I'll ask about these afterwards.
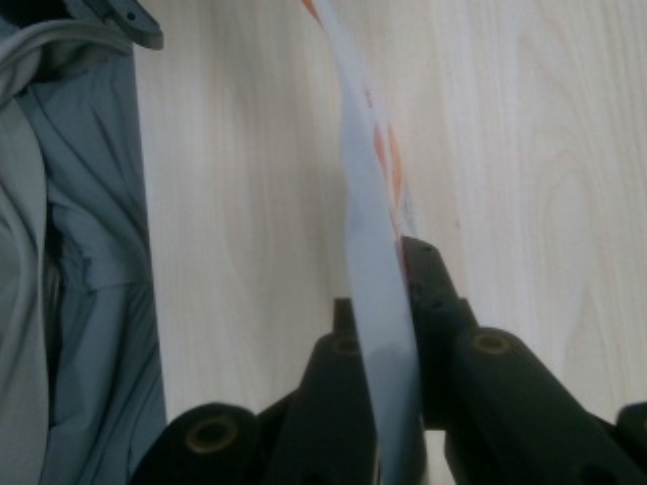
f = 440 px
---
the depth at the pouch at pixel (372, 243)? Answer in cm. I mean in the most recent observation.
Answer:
8.8 cm
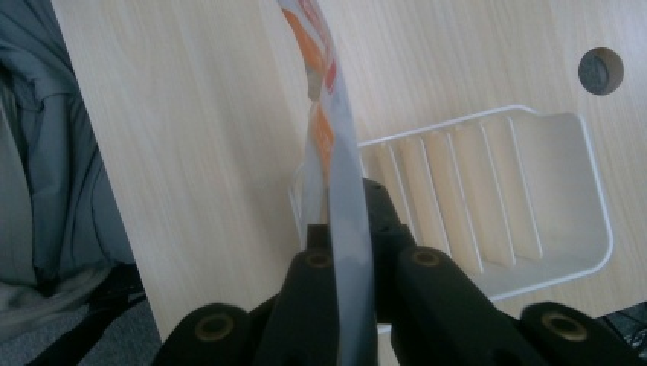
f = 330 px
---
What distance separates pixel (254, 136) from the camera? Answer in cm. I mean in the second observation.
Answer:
33.0 cm
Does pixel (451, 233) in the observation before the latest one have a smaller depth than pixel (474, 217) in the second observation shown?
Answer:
yes
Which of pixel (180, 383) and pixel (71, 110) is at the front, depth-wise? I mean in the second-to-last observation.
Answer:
pixel (180, 383)
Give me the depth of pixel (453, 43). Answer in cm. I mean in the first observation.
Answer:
26.4 cm
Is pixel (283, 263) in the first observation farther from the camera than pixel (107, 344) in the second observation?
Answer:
no
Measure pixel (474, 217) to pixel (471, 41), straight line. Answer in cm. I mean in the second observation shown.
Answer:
18.0 cm
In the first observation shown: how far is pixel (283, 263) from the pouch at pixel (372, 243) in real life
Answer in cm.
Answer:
18.7 cm
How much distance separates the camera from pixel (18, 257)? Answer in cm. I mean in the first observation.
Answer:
31.3 cm
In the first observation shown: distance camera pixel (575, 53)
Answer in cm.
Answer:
25.4 cm
